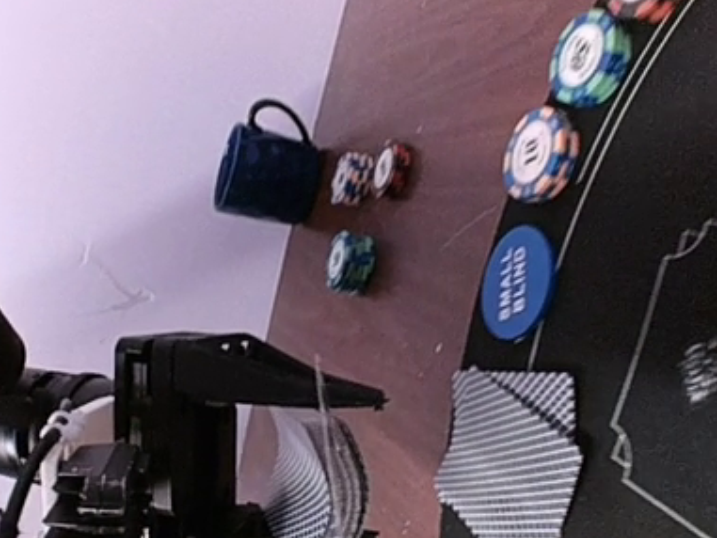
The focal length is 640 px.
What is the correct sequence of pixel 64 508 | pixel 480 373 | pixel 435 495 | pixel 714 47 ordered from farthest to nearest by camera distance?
pixel 435 495 → pixel 480 373 → pixel 714 47 → pixel 64 508

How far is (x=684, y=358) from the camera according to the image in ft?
0.577

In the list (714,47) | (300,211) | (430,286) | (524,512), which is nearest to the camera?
(714,47)

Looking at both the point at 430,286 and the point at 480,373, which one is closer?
the point at 480,373

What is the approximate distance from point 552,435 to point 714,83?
0.134 m

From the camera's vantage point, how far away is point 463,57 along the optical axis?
0.365 meters

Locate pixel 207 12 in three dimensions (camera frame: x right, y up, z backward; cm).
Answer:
(-16.9, 29.0, -66.9)

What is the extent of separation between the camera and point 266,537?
0.245 m

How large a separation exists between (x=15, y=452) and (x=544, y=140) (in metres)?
0.264

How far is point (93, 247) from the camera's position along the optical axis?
26.33 inches

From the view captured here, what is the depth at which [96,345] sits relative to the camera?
684mm

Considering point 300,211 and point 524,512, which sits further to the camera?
point 300,211

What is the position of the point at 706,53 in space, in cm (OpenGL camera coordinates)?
(11.8, 7.2, -18.5)

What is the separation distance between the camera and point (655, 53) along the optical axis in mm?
209

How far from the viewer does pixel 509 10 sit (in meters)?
0.321

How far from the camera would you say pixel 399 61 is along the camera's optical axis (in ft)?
1.533

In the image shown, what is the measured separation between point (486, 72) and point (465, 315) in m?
0.134

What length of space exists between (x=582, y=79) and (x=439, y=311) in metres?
0.148

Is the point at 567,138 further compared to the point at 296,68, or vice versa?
the point at 296,68

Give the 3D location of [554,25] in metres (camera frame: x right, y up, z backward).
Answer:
(0.094, 0.116, -0.280)

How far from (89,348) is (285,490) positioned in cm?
51.8

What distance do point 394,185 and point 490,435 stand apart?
19.9 cm

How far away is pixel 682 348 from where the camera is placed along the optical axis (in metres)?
0.177
